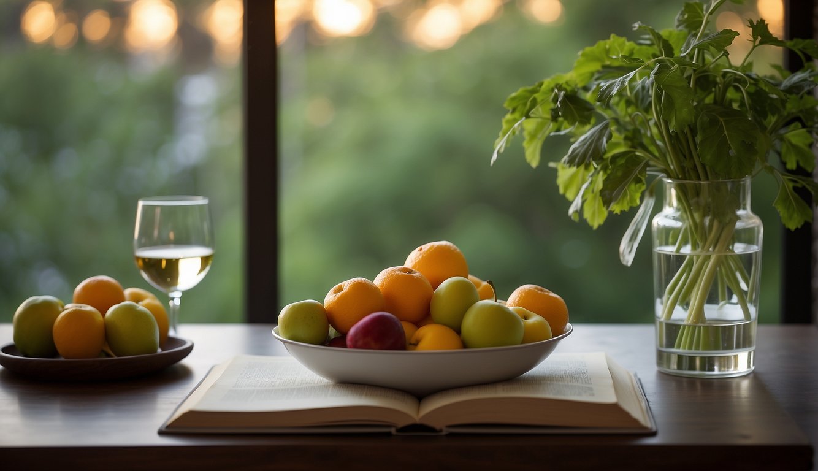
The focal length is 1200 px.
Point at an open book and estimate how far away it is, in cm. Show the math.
Location: (392, 409)
Endpoints: (172, 414), (646, 402)
Size in pixels = √((646 - 172)² + (414 - 402)²) = 474 px
Real size ≈ 42.2 cm
Distance from the camera = focal length × real size / size in pixels = 1200 × 42.2 / 474 = 106.8 cm
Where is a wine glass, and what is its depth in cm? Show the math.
Location: (173, 245)
Endpoints: (173, 196), (174, 333)
Size in pixels = √((174 - 173)² + (333 - 196)²) = 137 px
Real size ≈ 15.3 cm
Distance from the camera = focal length × real size / size in pixels = 1200 × 15.3 / 137 = 134.0 cm
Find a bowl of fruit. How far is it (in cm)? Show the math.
Location: (425, 327)
Endpoints: (272, 332), (569, 325)
Size in pixels = √((569 - 272)² + (332 - 325)²) = 297 px
Real size ≈ 27.8 cm
Distance from the camera = focal length × real size / size in pixels = 1200 × 27.8 / 297 = 112.3 cm
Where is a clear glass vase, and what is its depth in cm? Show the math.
Location: (706, 279)
Endpoints: (706, 375), (707, 181)
Size in pixels = √((707 - 706)² + (375 - 181)²) = 194 px
Real size ≈ 19.8 cm
Distance from the camera = focal length × real size / size in pixels = 1200 × 19.8 / 194 = 122.5 cm
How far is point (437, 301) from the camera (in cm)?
113.4
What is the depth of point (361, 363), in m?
1.09
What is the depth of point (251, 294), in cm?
179.4
